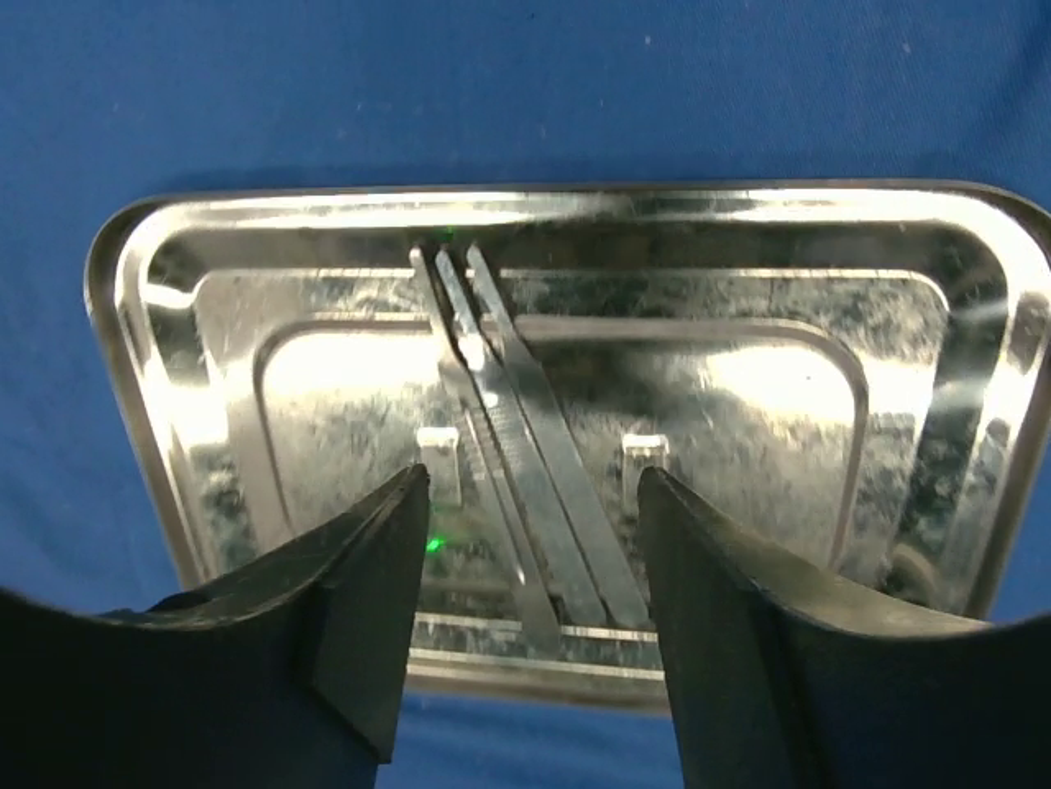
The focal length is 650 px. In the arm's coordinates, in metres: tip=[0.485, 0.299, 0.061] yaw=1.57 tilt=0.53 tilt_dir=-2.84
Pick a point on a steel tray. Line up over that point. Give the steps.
Steel tray: pixel (818, 352)
Spot straight below the gripper: (551, 431)
Error right in the image ≈ 0.065 m
Error up in the image ≈ 0.026 m
Image right, in the arm's axes = (cos(yaw), sin(yaw)) = (cos(1.57), sin(1.57)) = (0.001, 1.000)
Image up, in the arm's axes = (-sin(yaw), cos(yaw)) = (-1.000, 0.001)
Move = error right × image right + error up × image up = 0.065 × (0.001, 1.000) + 0.026 × (-1.000, 0.001) = (-0.026, 0.065) m
Target = tip + move = (0.485, 0.299) + (-0.026, 0.065) = (0.459, 0.364) m
Length of the move = √((-0.026)² + 0.065²) = 0.070 m
Already lined up (within 0.02 m)? 0.070 ≥ 0.02, so no
